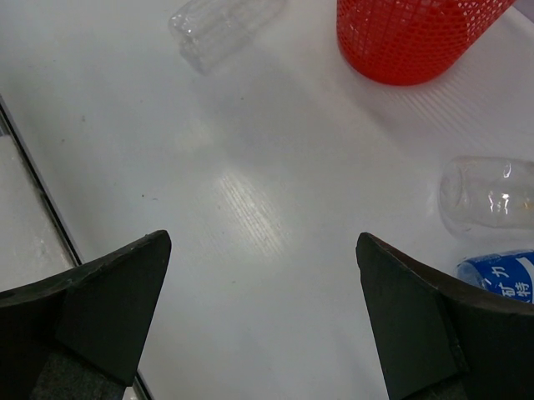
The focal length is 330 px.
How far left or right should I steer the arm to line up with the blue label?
9.0 inches right
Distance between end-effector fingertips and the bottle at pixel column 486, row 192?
14.5 inches
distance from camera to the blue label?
12.3 inches
